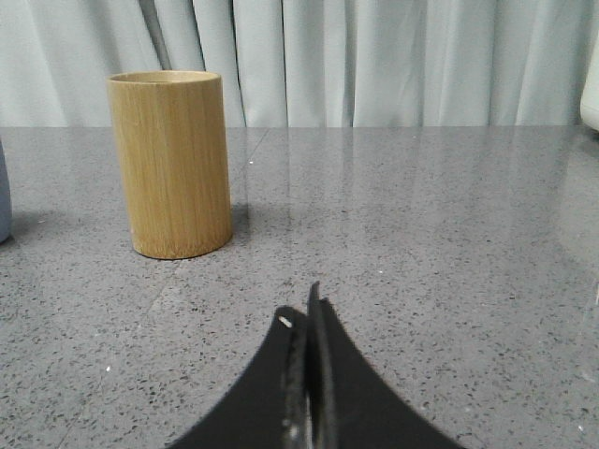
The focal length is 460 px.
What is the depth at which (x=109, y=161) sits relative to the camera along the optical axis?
60.5 cm

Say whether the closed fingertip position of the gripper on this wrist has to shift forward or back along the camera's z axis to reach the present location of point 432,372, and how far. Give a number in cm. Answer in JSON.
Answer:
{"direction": "forward", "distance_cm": 11.6}

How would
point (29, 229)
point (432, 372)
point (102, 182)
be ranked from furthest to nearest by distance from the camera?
point (102, 182), point (29, 229), point (432, 372)

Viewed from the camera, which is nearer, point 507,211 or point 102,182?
point 507,211

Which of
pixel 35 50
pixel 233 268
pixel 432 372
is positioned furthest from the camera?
pixel 35 50

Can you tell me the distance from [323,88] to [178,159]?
1.548 feet

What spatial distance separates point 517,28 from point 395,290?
1.809 feet

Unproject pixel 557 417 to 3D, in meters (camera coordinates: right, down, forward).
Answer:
(0.115, 0.090, 0.205)

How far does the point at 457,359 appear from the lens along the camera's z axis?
0.241 m

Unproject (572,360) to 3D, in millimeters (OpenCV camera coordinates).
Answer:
(141, 75, 238)

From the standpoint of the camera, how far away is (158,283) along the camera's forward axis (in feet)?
1.044

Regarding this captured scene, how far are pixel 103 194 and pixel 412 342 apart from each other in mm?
370

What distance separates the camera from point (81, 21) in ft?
2.375

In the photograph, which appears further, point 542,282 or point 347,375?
point 542,282

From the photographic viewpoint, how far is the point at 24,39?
2.453ft

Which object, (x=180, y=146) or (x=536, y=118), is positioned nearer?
(x=180, y=146)

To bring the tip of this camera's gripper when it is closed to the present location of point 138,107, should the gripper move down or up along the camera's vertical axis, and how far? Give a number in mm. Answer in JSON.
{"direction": "up", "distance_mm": 102}

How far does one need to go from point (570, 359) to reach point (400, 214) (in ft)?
0.665

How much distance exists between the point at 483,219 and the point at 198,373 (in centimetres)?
28.3

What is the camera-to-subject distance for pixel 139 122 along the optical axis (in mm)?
310

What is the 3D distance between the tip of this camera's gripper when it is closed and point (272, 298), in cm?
18.4

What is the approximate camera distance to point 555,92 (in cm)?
69.9

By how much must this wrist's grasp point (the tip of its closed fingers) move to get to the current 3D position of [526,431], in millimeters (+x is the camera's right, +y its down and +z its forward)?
(95, 61, 82)

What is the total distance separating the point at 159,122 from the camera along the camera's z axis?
309 millimetres

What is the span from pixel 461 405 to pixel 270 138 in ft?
1.778

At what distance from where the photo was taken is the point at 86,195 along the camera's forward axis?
1.606ft

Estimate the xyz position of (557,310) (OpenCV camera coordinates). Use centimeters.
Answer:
(15.6, 5.8, 27.9)
